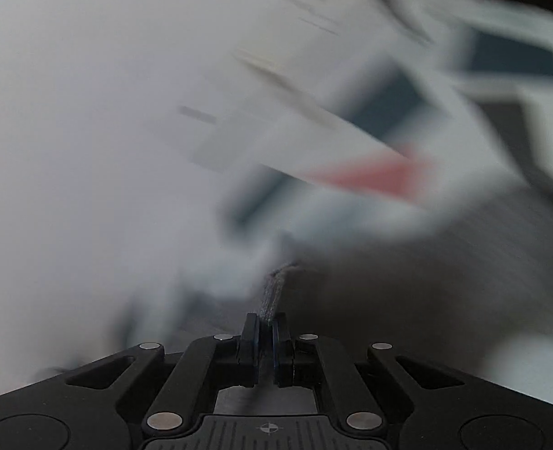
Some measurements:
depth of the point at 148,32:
0.309 m
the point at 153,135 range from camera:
0.360 m
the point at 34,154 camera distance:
0.358 m
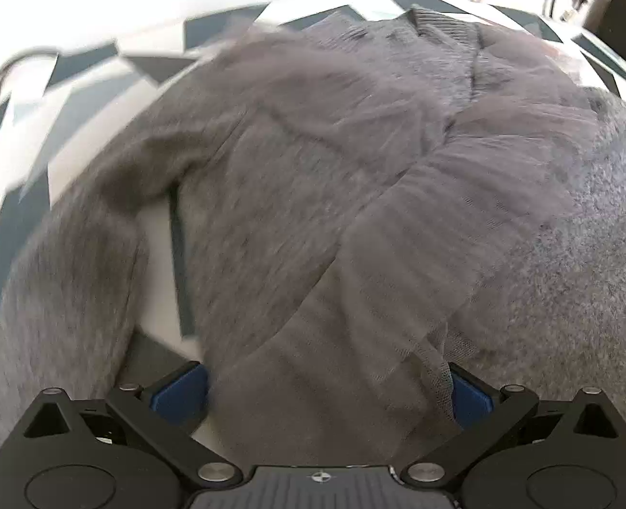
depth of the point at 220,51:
0.276 m
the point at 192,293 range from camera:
0.170 m
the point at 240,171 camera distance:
0.199 m
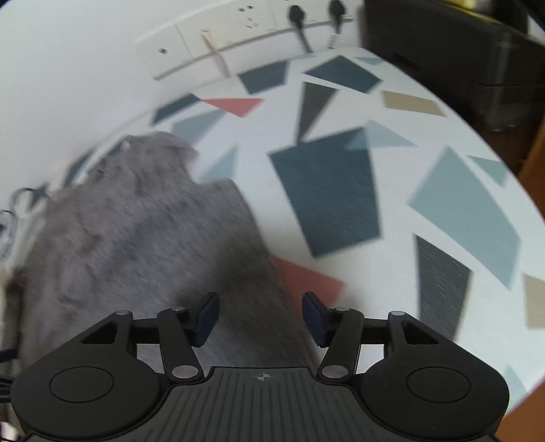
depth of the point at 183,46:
0.366 m
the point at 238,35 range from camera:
0.370 m
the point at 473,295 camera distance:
0.149 m
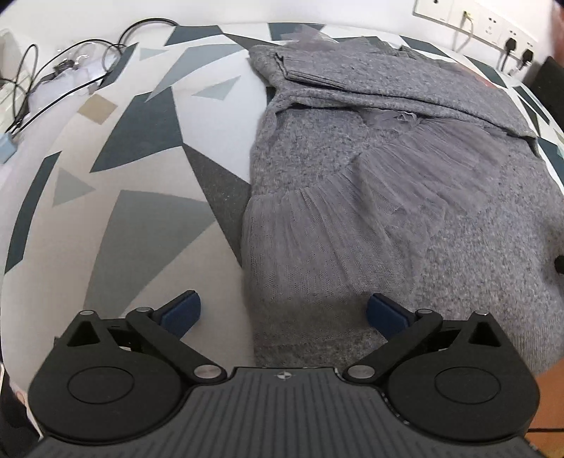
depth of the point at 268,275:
0.155 m
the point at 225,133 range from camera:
0.223 m
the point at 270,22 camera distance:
0.383 m
